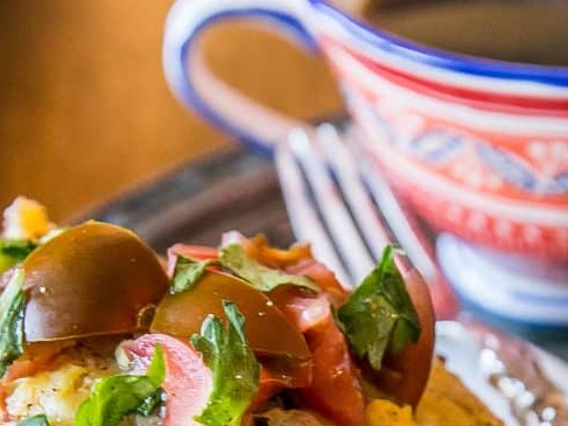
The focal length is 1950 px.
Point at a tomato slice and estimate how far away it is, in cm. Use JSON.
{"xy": [250, 306], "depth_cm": 29.8}
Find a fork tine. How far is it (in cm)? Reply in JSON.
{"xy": [393, 211], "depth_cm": 43.1}
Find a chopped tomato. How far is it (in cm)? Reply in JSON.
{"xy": [413, 355], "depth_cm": 31.4}
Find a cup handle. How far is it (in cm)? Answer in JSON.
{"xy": [229, 6], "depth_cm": 42.4}
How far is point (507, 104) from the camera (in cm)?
37.2
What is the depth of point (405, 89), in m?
0.383
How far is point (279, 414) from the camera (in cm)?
29.6
